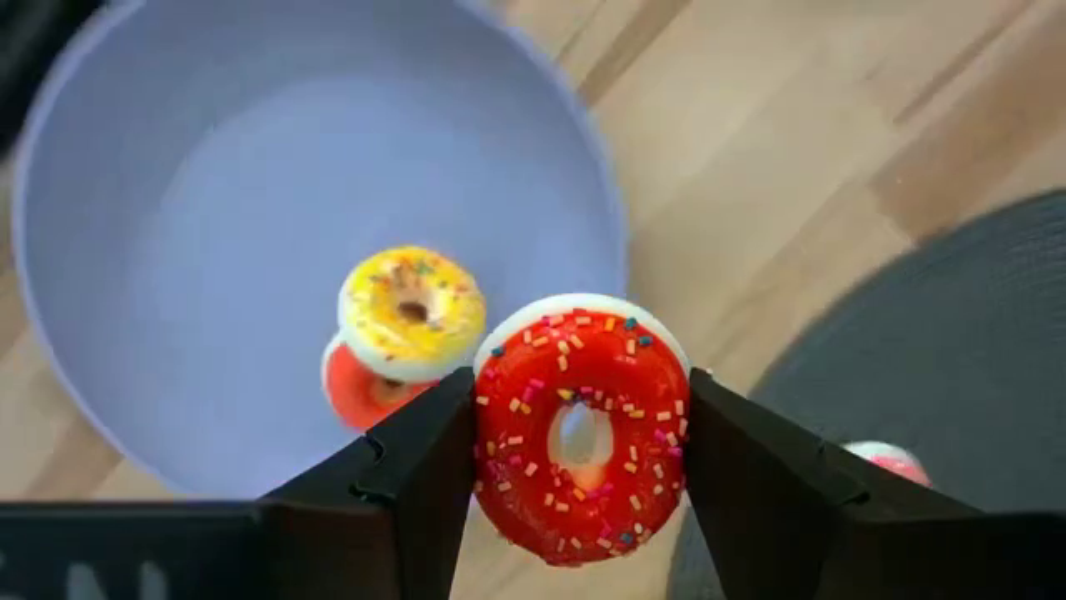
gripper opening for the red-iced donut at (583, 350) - 3.5 centimetres
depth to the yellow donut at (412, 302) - 17.7 centimetres
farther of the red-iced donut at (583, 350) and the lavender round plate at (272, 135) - The lavender round plate
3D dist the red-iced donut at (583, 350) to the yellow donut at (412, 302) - 10.2 centimetres
